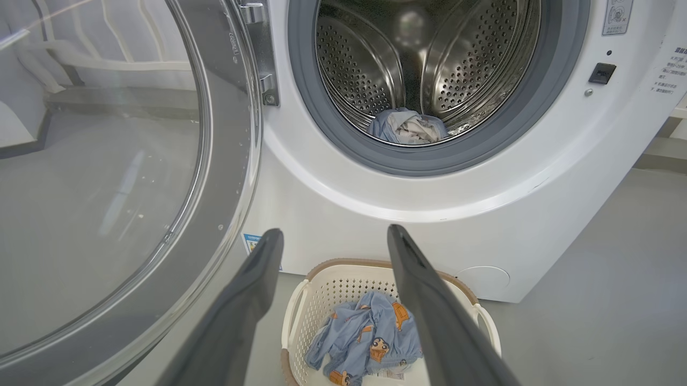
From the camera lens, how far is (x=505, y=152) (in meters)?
0.359

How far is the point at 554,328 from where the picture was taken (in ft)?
1.666

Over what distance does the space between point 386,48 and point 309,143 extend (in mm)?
392

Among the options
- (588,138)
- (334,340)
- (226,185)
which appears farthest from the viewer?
(334,340)

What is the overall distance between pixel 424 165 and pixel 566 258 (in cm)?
55.1

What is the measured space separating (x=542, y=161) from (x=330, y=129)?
0.966 ft

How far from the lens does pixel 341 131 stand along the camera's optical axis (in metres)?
0.376

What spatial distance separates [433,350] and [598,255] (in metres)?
0.889

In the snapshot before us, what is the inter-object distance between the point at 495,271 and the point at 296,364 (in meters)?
0.376

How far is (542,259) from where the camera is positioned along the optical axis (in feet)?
1.461

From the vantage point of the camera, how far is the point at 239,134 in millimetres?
217

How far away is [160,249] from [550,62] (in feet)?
1.432

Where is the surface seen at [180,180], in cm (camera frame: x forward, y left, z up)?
(24.8, 15.3, 0.6)

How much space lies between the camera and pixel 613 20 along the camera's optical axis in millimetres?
250

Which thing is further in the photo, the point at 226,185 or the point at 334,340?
the point at 334,340

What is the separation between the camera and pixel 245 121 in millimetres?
213

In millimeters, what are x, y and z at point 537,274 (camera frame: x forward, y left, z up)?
(472, -357, -161)

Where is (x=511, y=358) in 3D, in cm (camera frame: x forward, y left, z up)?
(46.2, -30.7, -31.2)

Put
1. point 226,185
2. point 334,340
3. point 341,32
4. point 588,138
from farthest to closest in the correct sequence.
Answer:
point 341,32
point 334,340
point 588,138
point 226,185

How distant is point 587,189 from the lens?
1.150 ft

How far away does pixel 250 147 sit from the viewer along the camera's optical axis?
0.213 metres

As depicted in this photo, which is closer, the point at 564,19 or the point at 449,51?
the point at 564,19

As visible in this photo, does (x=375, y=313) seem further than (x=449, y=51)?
No
